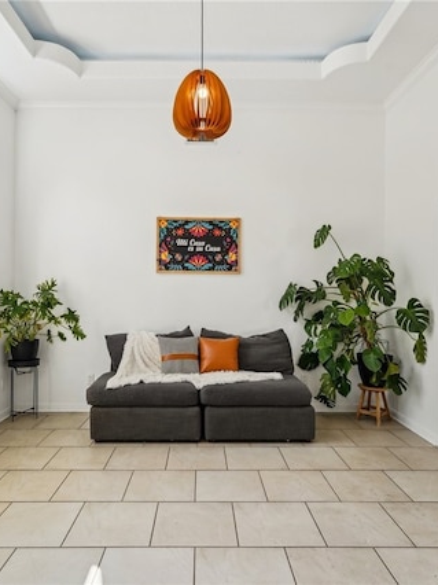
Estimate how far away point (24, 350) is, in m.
4.23
